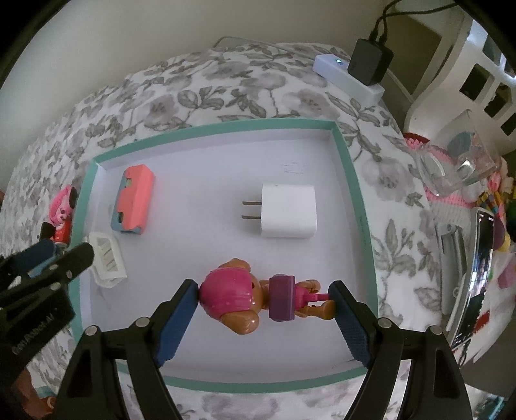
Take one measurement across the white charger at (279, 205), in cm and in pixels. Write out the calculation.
Physical size: about 4.1 cm
Endpoints: (278, 237), (280, 184)
Size in the image = sqrt((280 - 278)^2 + (237 - 184)^2) = 53 px
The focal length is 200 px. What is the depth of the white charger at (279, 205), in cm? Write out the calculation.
Depth = focal length * physical size / size in the image = 200 * 4.1 / 53 = 15.5 cm
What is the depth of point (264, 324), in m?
0.151
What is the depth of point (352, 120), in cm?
21.2
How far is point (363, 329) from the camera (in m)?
0.064
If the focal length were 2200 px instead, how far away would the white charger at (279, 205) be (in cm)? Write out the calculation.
Depth = focal length * physical size / size in the image = 2200 * 4.1 / 53 = 170.2 cm
